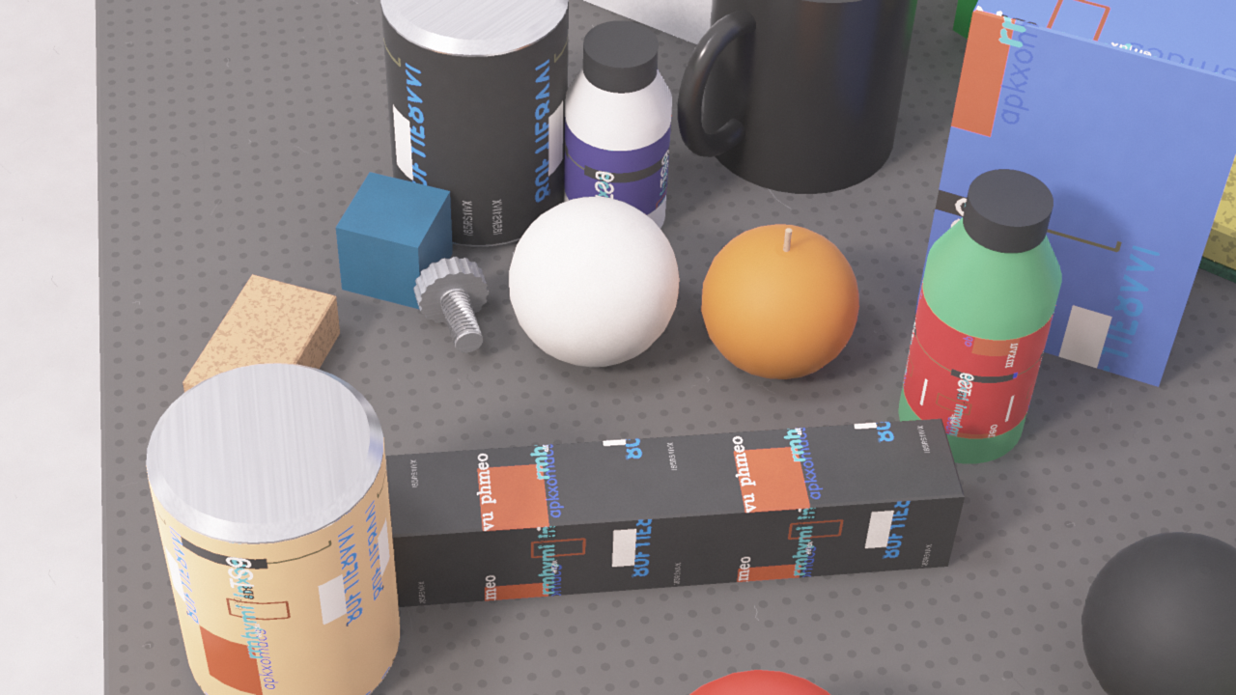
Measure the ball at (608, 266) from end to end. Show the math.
Physical size ≈ 6.5 cm
Opposite edges: (533, 341), (653, 222)
Apparent size = √((653 - 533)² + (341 - 222)²) = 169 px
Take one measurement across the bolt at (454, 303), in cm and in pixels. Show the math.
Physical size ≈ 2.7 cm
Opposite edges: (417, 299), (480, 307)
Apparent size = √((480 - 417)² + (307 - 299)²) = 64 px
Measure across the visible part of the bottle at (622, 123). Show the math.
Physical size ≈ 4.3 cm
Opposite edges: (564, 120), (671, 126)
Apparent size = √((671 - 564)² + (126 - 120)²) = 107 px
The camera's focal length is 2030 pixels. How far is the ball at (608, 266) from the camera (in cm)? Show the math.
Distance = focal length · physical size / apparent size = 2030 · 6.5 / 169 = 78.1 cm
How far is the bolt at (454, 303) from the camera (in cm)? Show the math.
Distance = focal length · physical size / apparent size = 2030 · 2.7 / 64 = 85.6 cm
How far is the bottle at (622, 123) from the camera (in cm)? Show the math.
Distance = focal length · physical size / apparent size = 2030 · 4.3 / 107 = 81.6 cm
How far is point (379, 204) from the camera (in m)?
0.822
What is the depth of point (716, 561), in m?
0.729
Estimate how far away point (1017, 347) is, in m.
0.737
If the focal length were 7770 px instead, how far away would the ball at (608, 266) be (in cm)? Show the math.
Distance = focal length · physical size / apparent size = 7770 · 6.5 / 169 = 298.8 cm
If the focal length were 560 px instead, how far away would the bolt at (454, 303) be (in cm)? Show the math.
Distance = focal length · physical size / apparent size = 560 · 2.7 / 64 = 23.6 cm
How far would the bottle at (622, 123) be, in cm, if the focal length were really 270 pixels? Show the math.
Distance = focal length · physical size / apparent size = 270 · 4.3 / 107 = 10.9 cm
